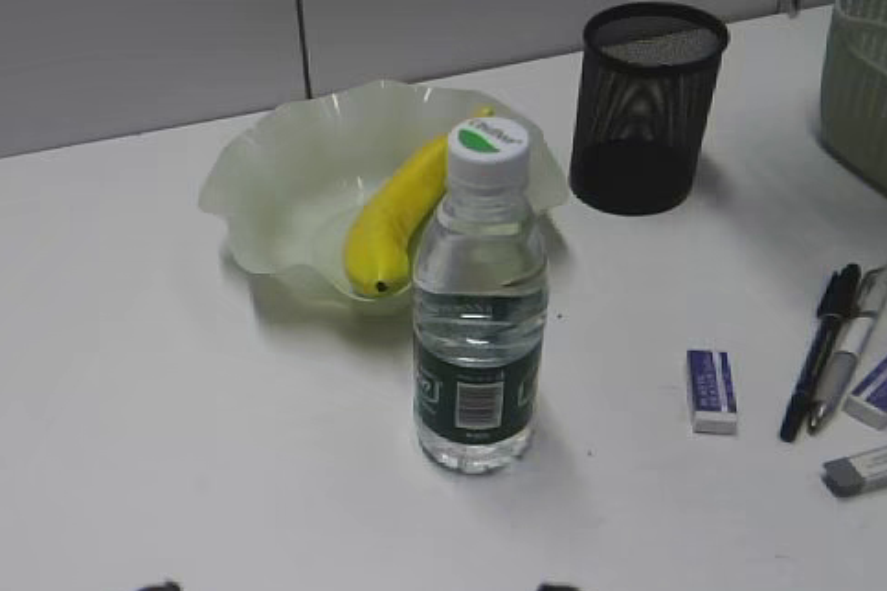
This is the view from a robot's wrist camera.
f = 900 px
If someone pokes the left side of the blue-and-white eraser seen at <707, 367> from the camera's perspective, does it slide closer or farther with respect to the bottle seen at <478, 276>?
farther

At the same range, which of the bottle seen at <478, 276> or the blue-and-white eraser would return more points to a depth camera?
the bottle

A list of the two items meant to run from right to left was accidentally written left to right. Which item heads that mistaken list, the bottle seen at <478, 276> or the blue-and-white eraser?
the bottle

Which would take less wrapping paper to cover completely, the bottle seen at <478, 276> or the blue-and-white eraser?
the blue-and-white eraser

